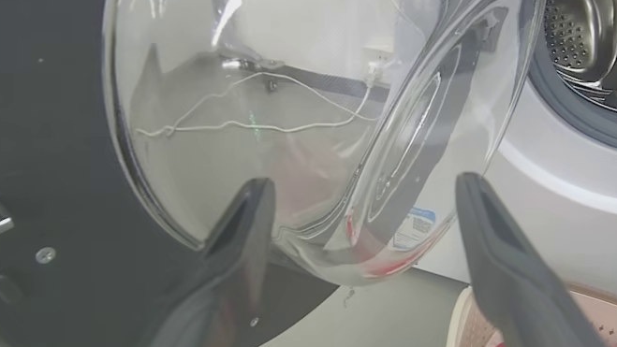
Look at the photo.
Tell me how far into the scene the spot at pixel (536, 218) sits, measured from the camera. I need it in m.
0.572 meters

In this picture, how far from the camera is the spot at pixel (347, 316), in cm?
70.2 centimeters

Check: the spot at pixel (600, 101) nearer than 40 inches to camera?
yes

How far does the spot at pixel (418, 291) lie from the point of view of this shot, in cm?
72.6 centimeters

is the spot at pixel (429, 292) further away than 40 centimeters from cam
yes

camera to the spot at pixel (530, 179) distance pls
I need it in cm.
54.6 centimeters

